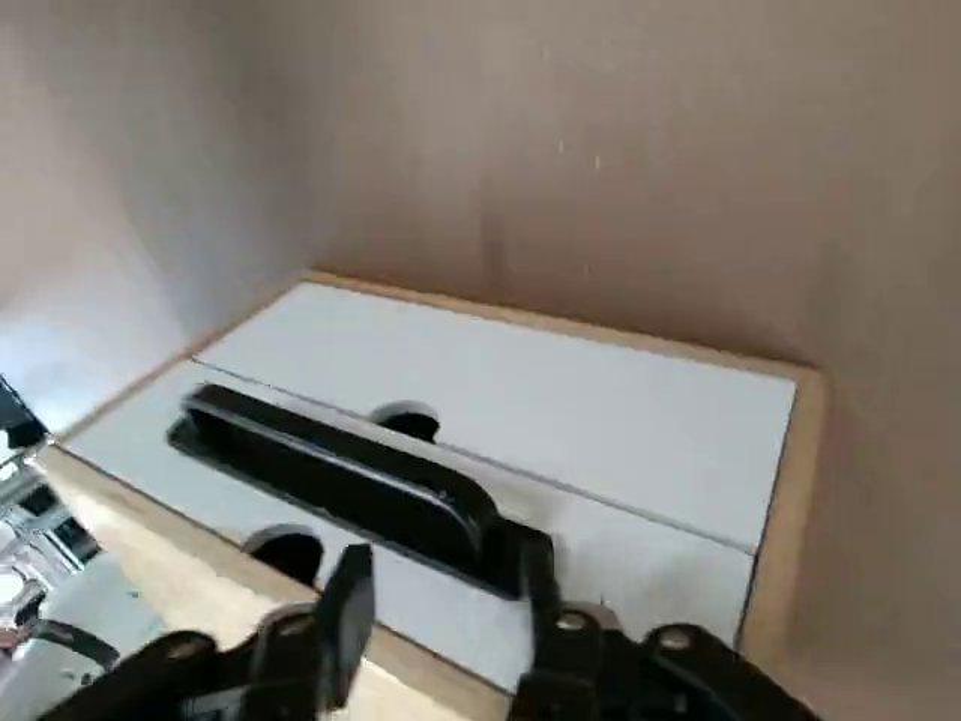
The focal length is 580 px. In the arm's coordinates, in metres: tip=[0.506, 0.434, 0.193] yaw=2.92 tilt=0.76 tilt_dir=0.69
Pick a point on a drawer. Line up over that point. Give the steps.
Drawer: pixel (668, 439)
Spot straight below the gripper: (662, 258)
Error right in the image ≈ 0.033 m
Error up in the image ≈ -0.043 m
Image right, in the arm's axes = (cos(yaw), sin(yaw)) = (cos(2.92), sin(2.92)) = (-0.976, 0.220)
Image up, in the arm's axes = (-sin(yaw), cos(yaw)) = (-0.220, -0.976)
Move = error right × image right + error up × image up = 0.033 × (-0.976, 0.220) + (-0.043) × (-0.220, -0.976) = (-0.023, 0.049) m
New position = tip + move = (0.506, 0.434) + (-0.023, 0.049) = (0.483, 0.483) m
Length of the move = √((-0.023)² + 0.049²) = 0.054 m
Lined up before moving (within 0.02 m)? 0.054 ≥ 0.02, so no
